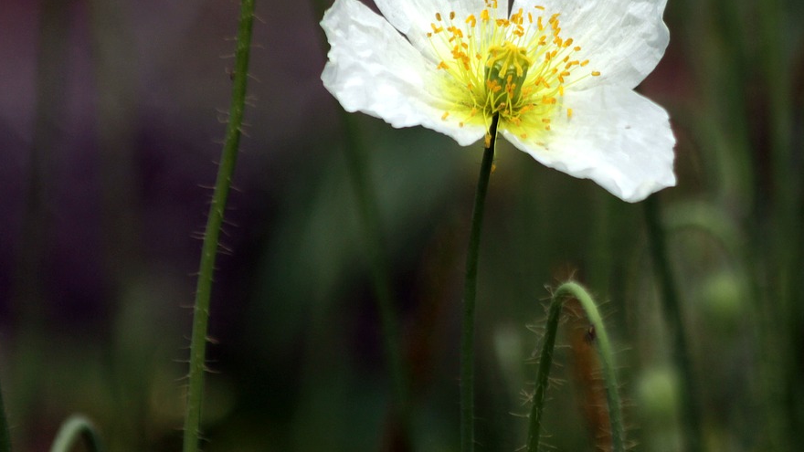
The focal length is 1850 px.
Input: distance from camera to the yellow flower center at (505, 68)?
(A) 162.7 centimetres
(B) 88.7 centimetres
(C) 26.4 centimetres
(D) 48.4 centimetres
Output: C
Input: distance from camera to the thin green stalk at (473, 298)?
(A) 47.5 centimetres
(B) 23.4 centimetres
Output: B
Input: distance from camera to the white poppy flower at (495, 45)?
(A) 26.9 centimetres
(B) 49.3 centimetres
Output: A
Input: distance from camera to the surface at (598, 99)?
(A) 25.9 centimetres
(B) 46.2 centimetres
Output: A
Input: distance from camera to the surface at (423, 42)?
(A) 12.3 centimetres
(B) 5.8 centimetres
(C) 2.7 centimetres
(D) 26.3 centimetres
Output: D
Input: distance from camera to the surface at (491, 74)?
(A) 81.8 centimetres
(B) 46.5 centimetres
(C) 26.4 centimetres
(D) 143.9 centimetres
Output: C
